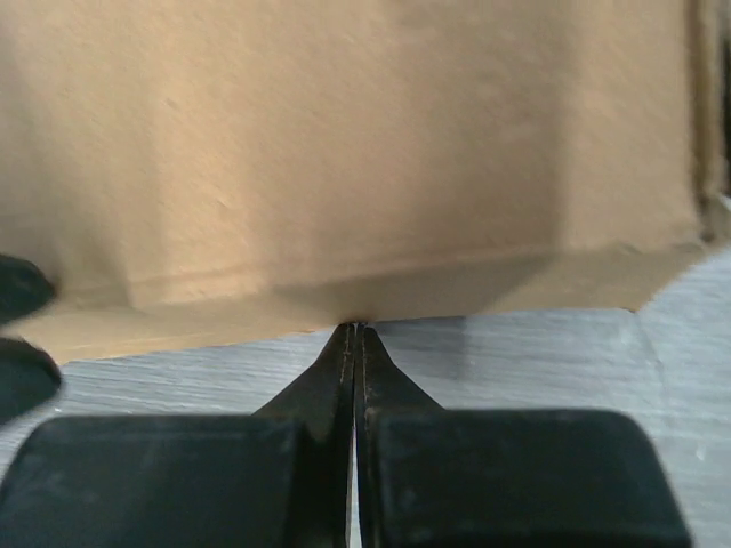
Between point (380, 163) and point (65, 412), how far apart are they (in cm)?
20.8

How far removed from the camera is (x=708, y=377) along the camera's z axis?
12.9 centimetres

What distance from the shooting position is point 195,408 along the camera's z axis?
18.7 cm

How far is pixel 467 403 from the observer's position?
15.2 cm

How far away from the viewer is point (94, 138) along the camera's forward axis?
98 mm

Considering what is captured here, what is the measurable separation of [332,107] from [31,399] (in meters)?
0.083

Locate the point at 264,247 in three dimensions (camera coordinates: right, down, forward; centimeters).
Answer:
(-2.0, -0.7, 9.4)

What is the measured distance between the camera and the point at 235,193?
94 millimetres

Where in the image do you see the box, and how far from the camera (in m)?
(342, 147), 0.088 m

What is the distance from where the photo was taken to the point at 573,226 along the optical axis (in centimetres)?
8.4

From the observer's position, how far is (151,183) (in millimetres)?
97

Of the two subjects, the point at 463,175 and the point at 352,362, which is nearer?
the point at 463,175

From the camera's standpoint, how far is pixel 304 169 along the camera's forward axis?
9.0 cm

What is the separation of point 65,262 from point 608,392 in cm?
15.5

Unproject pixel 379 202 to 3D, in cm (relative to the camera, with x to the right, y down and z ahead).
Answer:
(0.4, -1.5, 8.8)

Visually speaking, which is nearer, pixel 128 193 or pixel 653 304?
pixel 128 193

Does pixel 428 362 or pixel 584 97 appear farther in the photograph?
pixel 428 362

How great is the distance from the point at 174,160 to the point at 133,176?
1.1 cm
